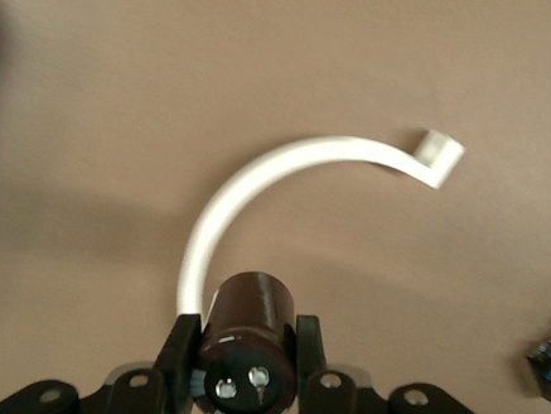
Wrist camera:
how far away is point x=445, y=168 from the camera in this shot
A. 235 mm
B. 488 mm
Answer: A
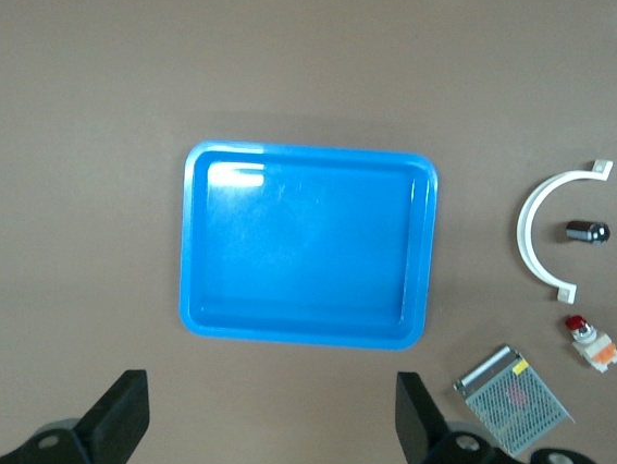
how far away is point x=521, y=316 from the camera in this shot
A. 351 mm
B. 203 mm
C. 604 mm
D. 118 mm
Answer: C
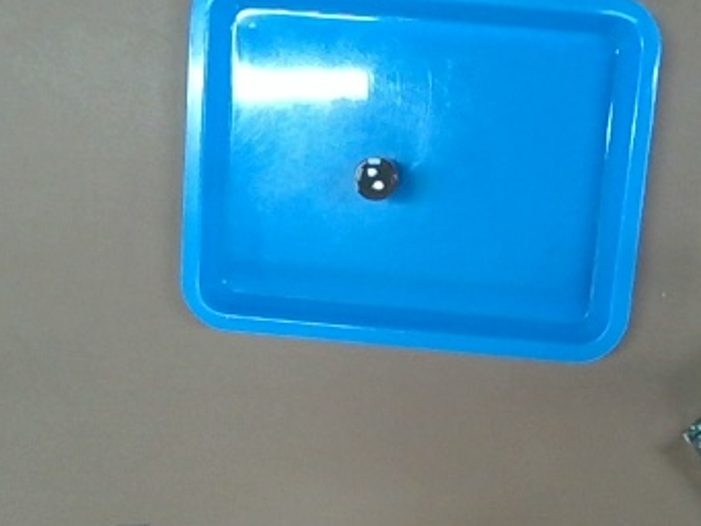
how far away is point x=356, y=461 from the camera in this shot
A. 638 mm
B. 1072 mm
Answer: A
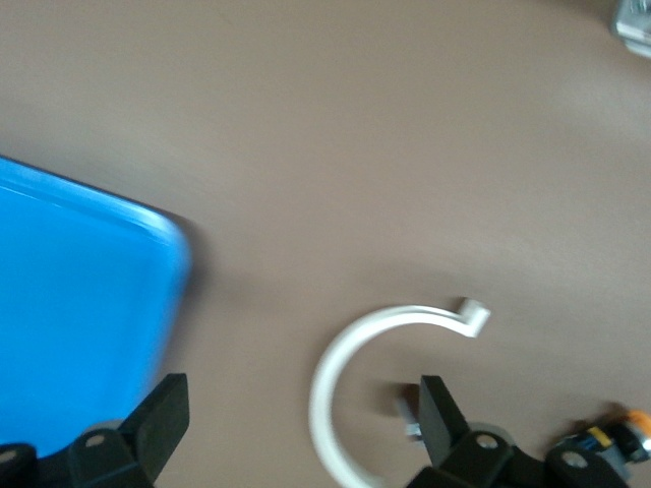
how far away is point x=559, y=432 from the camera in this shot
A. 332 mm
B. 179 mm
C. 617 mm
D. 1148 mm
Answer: A
